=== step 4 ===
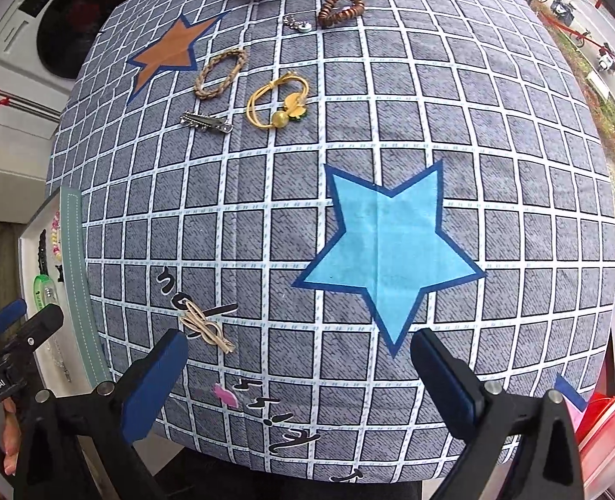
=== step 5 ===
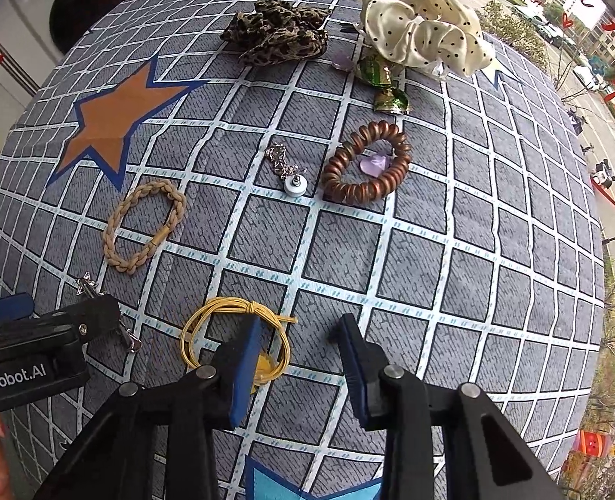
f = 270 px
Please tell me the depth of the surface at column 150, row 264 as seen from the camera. 13.3 centimeters.
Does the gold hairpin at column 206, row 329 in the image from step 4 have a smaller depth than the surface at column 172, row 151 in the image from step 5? No.
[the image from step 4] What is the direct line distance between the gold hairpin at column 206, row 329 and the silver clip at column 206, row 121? 18.0 centimeters.
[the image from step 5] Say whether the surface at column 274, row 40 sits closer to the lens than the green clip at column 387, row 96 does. Yes.
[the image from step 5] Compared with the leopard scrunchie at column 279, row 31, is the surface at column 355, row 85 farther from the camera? Yes.
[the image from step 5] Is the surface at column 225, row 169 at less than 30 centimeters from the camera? Yes.
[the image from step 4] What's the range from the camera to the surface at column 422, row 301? 17.1 centimeters.
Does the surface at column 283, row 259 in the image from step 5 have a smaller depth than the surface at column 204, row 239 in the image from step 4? Yes.
